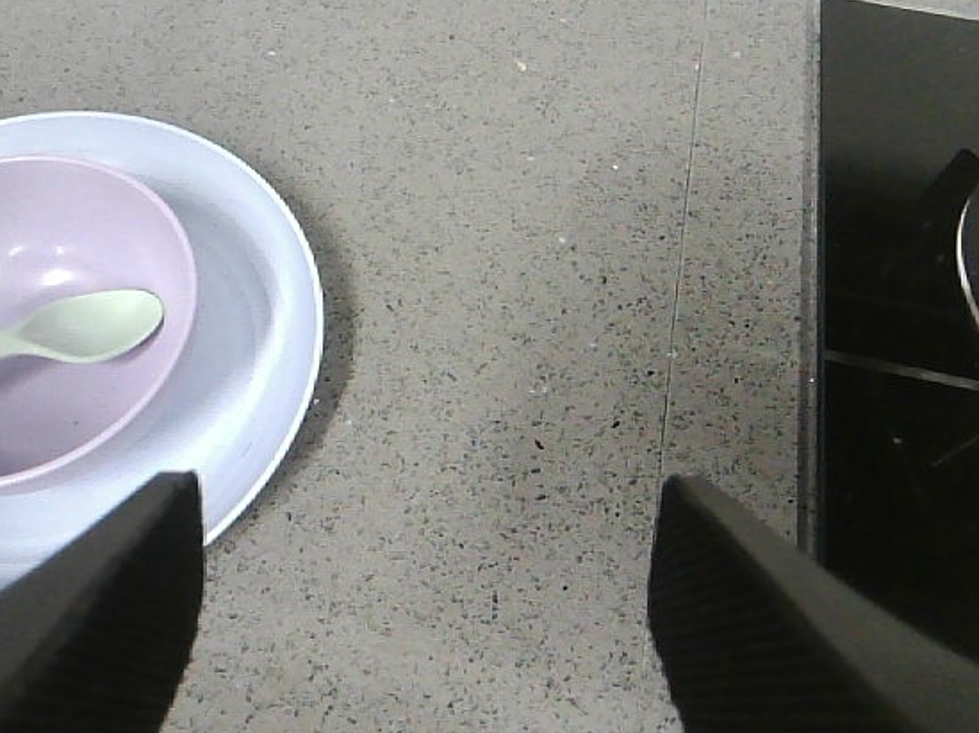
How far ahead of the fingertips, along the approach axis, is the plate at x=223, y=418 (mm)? The plate at x=223, y=418: 201 mm.
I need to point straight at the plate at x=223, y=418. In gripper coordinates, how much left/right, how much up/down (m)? You'd move 0.080 m to the left and 0.087 m down.
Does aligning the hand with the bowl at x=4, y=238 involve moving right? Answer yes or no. no
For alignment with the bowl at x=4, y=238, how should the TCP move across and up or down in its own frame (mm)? To line the gripper up with the bowl at x=4, y=238 in its own frame, it should move 174 mm to the left and 29 mm down.
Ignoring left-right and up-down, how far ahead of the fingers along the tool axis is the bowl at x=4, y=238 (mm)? 249 mm more.
